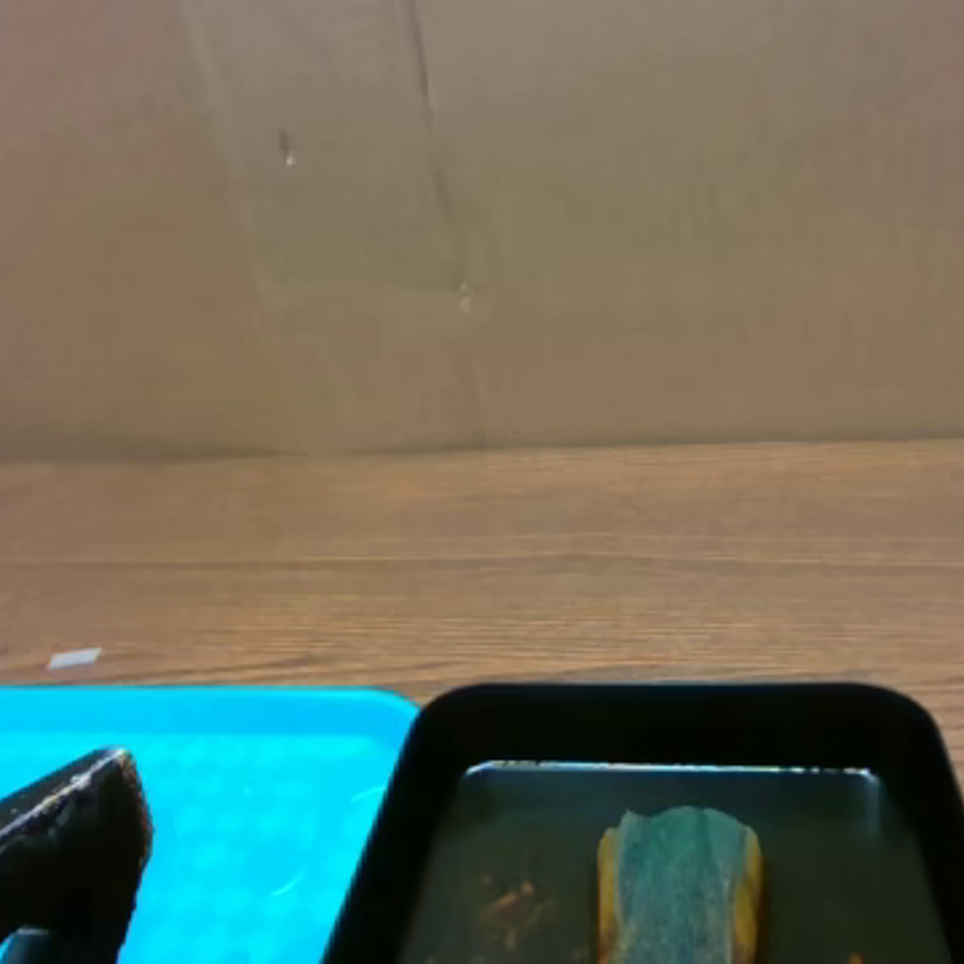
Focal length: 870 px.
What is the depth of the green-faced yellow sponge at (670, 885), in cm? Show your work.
Actual size ≈ 5.2 cm
Edges: (598, 885), (761, 885)
Size in the image = 761 - 598 = 163 px
Depth = focal length · actual size / size in the image = 870 · 5.2 / 163 = 27.8 cm
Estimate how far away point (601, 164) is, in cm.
55.6
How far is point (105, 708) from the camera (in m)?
0.407
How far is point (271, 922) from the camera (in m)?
0.298
